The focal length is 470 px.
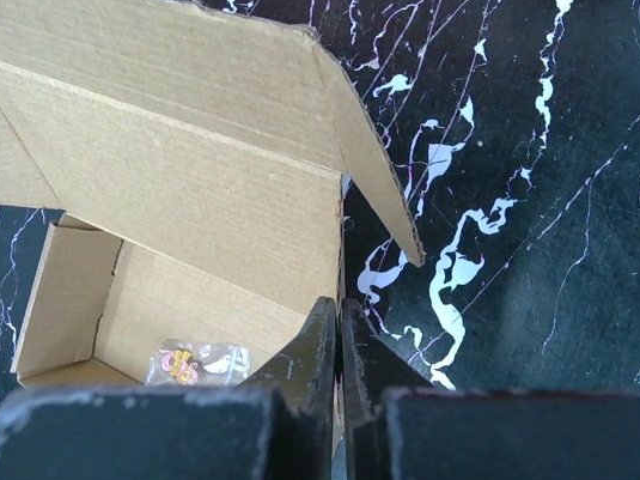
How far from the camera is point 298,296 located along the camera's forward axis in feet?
0.65

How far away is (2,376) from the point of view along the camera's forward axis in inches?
13.19

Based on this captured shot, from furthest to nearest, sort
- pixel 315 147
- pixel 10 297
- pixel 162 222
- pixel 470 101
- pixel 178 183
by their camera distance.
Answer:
pixel 10 297
pixel 470 101
pixel 162 222
pixel 178 183
pixel 315 147

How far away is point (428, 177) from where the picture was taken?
25.4 cm

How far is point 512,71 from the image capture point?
243 mm

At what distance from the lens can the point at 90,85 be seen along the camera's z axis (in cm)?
16.0

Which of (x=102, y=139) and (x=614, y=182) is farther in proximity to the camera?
(x=614, y=182)

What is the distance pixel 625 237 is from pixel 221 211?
19.6 centimetres

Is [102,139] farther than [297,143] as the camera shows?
Yes

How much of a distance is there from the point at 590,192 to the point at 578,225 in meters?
0.02

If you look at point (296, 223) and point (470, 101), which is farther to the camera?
point (470, 101)

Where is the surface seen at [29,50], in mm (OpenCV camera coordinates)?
(-96, -62, 160)

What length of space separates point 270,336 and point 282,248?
0.352 ft

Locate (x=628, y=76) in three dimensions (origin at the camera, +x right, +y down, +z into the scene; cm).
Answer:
(15.5, -8.3, 22.7)

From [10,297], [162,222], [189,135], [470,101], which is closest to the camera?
[189,135]

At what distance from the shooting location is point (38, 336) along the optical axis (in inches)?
10.62

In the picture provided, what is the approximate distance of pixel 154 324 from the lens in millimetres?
295

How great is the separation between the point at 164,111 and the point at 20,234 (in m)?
0.24

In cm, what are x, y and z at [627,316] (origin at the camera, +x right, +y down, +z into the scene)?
(15.4, 3.8, 22.4)

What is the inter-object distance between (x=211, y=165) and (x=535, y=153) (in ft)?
0.55

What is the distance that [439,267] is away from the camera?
9.91 inches

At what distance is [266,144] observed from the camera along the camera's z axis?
0.14m

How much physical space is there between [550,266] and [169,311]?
0.22 metres
